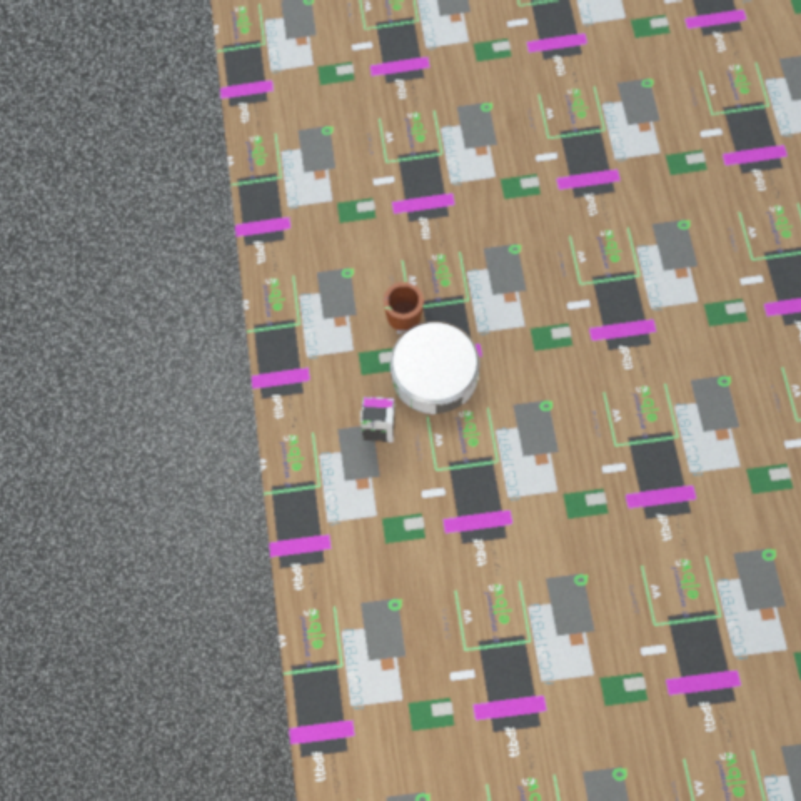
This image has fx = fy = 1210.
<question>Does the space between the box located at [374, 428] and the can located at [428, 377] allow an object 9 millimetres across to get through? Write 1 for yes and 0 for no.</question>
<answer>1</answer>
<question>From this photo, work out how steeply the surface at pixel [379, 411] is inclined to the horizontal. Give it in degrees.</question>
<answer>~0°.</answer>
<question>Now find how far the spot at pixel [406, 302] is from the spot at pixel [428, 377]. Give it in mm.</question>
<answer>~101 millimetres.</answer>
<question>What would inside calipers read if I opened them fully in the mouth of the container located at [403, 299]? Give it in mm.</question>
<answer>~31 millimetres.</answer>
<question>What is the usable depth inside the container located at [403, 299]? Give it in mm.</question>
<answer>~34 millimetres.</answer>
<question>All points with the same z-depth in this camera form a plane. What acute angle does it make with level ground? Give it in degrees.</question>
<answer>~20°.</answer>
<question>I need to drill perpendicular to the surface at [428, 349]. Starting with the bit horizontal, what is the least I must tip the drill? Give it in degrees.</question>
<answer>~90°.</answer>
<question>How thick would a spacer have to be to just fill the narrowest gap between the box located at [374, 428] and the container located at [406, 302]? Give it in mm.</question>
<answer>~91 millimetres.</answer>
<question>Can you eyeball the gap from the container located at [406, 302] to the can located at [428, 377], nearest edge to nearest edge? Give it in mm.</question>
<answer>~9 millimetres.</answer>
